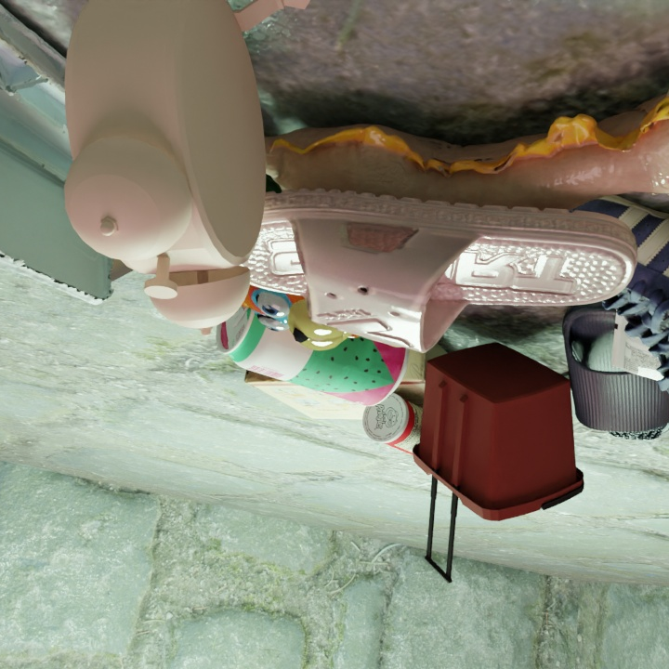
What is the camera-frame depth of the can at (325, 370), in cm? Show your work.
Edge pixels: (217, 332), (402, 381)
Actual size across the view ~ 17.5 cm
Size in the image = sqrt((402 - 217)**2 + (381 - 332)**2) = 191 px
Focal length ~ 850 px
Depth = focal length * actual size / size in the image = 850 * 17.5 / 191 = 77.9 cm
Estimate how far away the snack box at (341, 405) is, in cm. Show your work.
Edge pixels: (244, 381), (445, 353)
Actual size across the view ~ 22.3 cm
Size in the image = sqrt((445 - 244)**2 + (381 - 353)**2) = 203 px
Depth = focal length * actual size / size in the image = 850 * 22.3 / 203 = 93.4 cm
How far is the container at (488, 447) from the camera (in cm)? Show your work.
Edge pixels: (451, 352), (449, 580)
Actual size across the view ~ 21.8 cm
Size in the image = sqrt((451 - 449)**2 + (580 - 352)**2) = 228 px
Depth = focal length * actual size / size in the image = 850 * 21.8 / 228 = 81.3 cm
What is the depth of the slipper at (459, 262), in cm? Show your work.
Edge pixels: (247, 257), (621, 290)
Actual size across the view ~ 21.5 cm
Size in the image = sqrt((621 - 247)**2 + (290 - 257)**2) = 375 px
Depth = focal length * actual size / size in the image = 850 * 21.5 / 375 = 48.7 cm
